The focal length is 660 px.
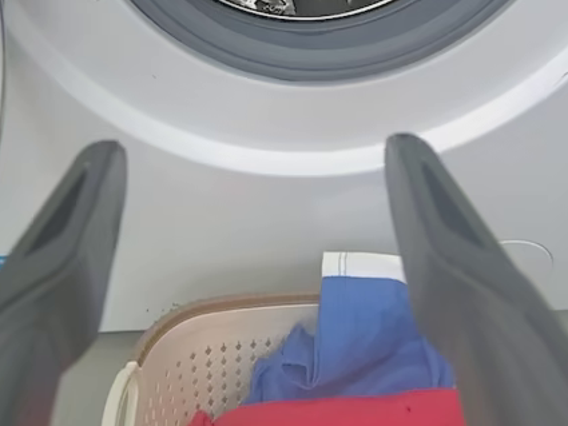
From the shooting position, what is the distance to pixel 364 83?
0.505 m

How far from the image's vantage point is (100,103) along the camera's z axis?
48.7 centimetres

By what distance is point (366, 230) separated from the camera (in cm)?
59.3

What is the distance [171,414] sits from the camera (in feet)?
1.898

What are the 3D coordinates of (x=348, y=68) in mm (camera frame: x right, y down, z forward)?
(49, -111, 496)

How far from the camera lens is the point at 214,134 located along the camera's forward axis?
1.725 feet

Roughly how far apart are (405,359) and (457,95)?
0.707ft

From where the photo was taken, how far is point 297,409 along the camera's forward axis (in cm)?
52.5

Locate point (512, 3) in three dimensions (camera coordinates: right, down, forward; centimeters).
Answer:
(17.0, -15.5, 47.0)

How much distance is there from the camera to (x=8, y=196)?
0.533 m

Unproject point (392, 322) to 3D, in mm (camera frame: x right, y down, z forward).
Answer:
(86, 86, 541)

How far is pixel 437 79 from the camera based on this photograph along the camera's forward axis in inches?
20.01

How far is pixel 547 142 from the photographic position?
53.8cm
